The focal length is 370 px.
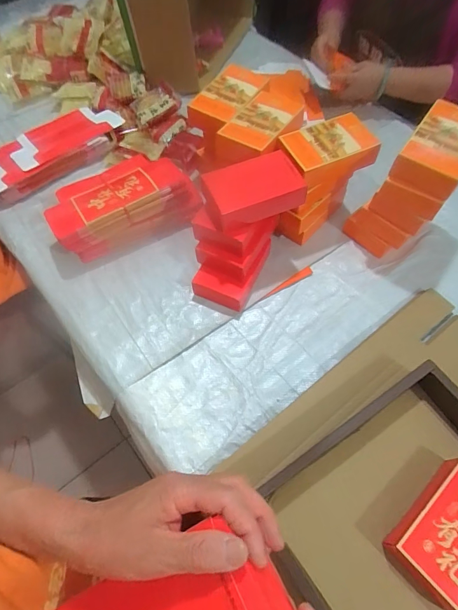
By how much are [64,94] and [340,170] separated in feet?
2.74

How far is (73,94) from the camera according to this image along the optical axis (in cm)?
104.1

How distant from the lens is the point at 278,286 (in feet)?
2.44

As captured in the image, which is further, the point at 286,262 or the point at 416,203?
the point at 286,262

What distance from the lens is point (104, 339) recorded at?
69.1cm

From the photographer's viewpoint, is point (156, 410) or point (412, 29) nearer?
point (156, 410)

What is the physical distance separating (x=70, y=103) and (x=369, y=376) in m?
1.06

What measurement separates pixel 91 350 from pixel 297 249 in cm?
46.0

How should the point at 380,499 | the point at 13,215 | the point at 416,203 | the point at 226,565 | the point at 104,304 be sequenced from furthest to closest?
the point at 13,215 > the point at 104,304 > the point at 416,203 > the point at 380,499 > the point at 226,565

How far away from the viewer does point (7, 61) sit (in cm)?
111.4

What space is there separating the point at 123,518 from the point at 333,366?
0.49m

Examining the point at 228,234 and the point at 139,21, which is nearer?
the point at 228,234

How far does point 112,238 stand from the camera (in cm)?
77.3

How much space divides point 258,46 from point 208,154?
617 millimetres

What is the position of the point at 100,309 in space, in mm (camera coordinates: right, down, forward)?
(-250, 8, 723)

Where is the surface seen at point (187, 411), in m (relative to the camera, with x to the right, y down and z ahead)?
(-0.071, 0.181, 0.632)

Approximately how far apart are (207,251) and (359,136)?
0.34 meters

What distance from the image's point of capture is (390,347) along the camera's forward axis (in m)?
0.66

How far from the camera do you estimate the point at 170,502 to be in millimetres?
231

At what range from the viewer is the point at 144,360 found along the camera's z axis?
26.64 inches

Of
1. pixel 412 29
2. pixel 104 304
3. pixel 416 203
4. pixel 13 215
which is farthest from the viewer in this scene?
pixel 412 29

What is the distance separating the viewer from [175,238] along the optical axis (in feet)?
2.69

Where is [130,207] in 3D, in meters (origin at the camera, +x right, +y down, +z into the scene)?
(-0.195, -0.192, 0.731)
